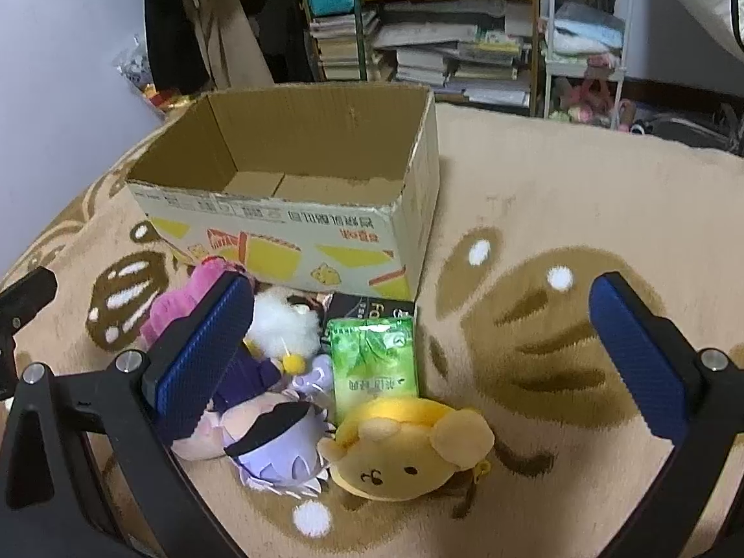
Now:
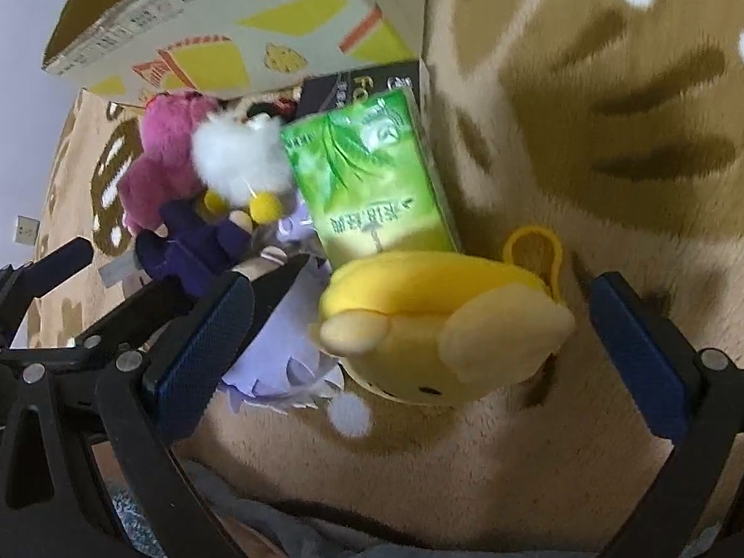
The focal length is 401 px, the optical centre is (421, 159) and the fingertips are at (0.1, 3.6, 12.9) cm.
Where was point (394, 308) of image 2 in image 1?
[404, 419]
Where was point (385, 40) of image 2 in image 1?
[399, 286]
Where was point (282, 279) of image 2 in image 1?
[298, 408]
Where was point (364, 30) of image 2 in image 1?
[389, 277]
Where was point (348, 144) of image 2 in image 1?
[374, 341]
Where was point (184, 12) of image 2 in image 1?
[284, 223]
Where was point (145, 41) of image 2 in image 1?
[237, 222]
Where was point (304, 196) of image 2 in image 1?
[334, 363]
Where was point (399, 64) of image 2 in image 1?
[402, 302]
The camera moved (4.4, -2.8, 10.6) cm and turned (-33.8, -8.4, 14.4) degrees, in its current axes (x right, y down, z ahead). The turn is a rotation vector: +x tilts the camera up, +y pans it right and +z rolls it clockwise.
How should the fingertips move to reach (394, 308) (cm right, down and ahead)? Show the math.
Match in image 1: (404, 419)
Lens distortion: too large to triangulate
Estimated depth ≈ 9.4 cm
Right of the camera ≈ -0.7 cm
Down from the camera ≈ 3.7 cm
From the fingertips = (right, down, depth) - fingertips = (-0.7, 3.7, 9.4) - (0.1, 3.6, 12.9) = (-0.8, 0.1, -3.5) cm
Would closing now pinch that exact spot? maybe
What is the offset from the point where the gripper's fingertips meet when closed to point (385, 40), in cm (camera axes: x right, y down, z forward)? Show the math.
Match in image 1: (399, 286)
Lens distortion: small
Corrected for the turn = (399, 286) rotated by (33.8, 8.4, -14.4) degrees = (461, 38)
Parallax in x = 461 - 385 = 76 px
Pixels from centre = 461 - 421 = 40 px
Depth = (focal length · move right - pixels from centre · move ahead) / parallax = (401 · 4.4 - 40 · 10.6) / 76 = (1764.4 - 424) / 76 = 1340.4 / 76 = 17.6 cm
Right of the camera ≈ -1.6 cm
Down from the camera ≈ -5.4 cm
From the fingertips = (right, down, depth) - fingertips = (-1.6, -5.4, 17.6) - (0.1, 3.6, 12.9) = (-1.7, -9.0, 4.7) cm
Would closing now pinch that exact spot? no
